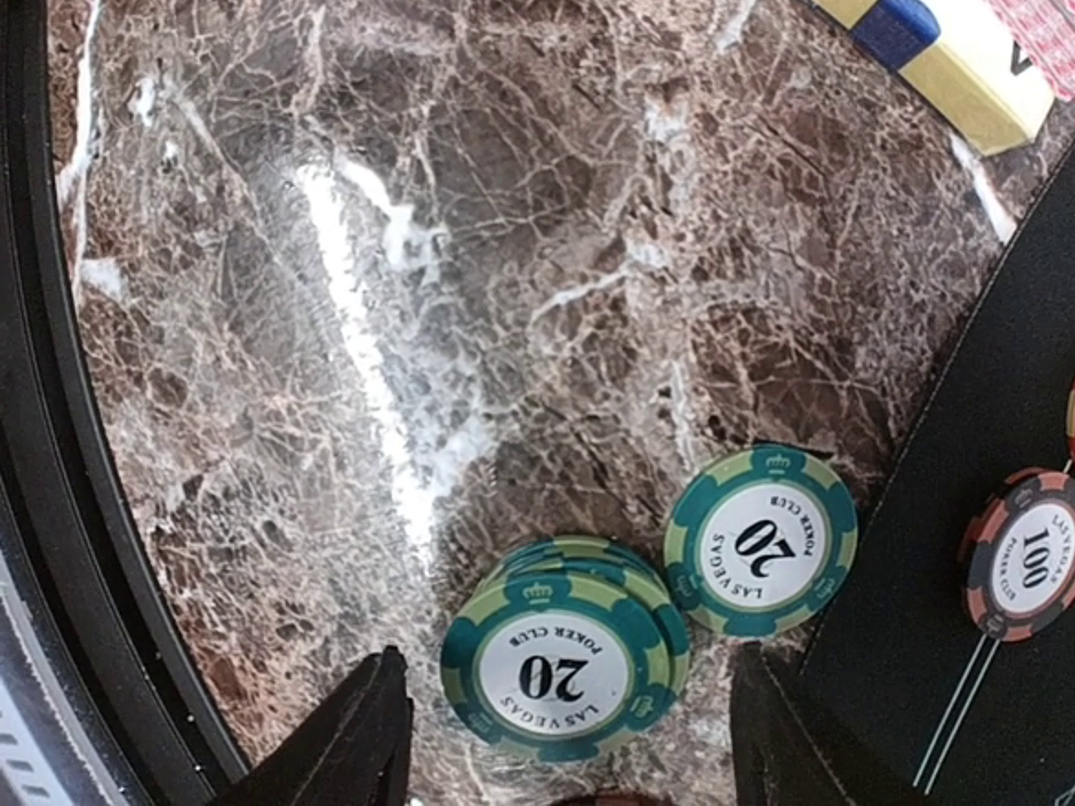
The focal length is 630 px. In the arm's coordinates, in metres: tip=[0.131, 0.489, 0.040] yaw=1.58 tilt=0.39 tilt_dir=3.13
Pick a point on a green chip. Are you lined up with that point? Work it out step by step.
Green chip: at (762, 532)
Where the gripper would land: (571, 686)
Gap right in the image ≈ 0.037 m
Gap up in the image ≈ 0.019 m
Image right, in the arm's axes = (cos(yaw), sin(yaw)) = (cos(1.58), sin(1.58)) = (-0.009, 1.000)
Image up, in the arm's axes = (-sin(yaw), cos(yaw)) = (-1.000, -0.009)
Move = gap right * image right + gap up * image up = 0.037 * (-0.009, 1.000) + 0.019 * (-1.000, -0.009) = (-0.019, 0.037) m
New position = tip + move = (0.131, 0.489) + (-0.019, 0.037) = (0.112, 0.526) m
Length of the move = sqrt((-0.019)^2 + 0.037^2) = 0.042 m
Lined up (within 0.02 m)? 0.042 >= 0.02, so no
